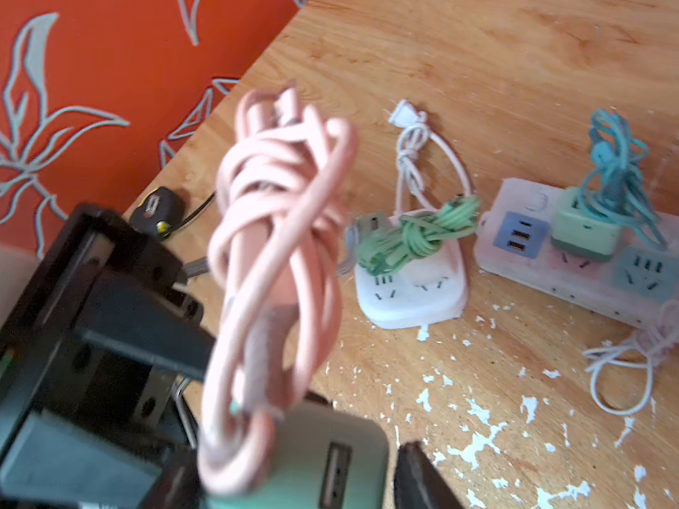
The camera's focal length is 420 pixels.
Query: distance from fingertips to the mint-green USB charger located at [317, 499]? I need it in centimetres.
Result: 1.1 cm
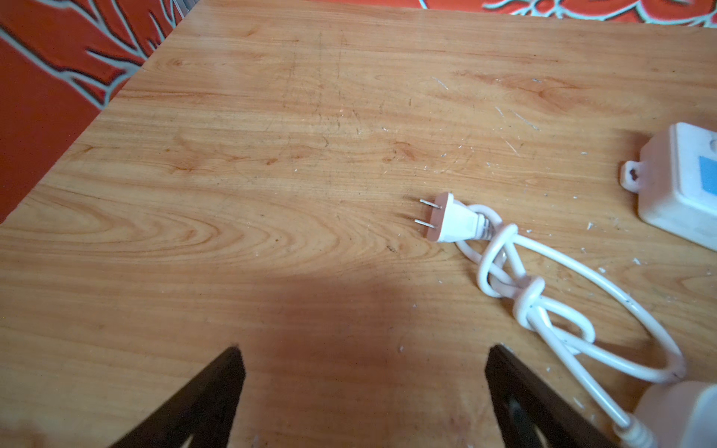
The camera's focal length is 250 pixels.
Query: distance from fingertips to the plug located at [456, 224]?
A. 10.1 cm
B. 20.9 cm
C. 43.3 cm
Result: A
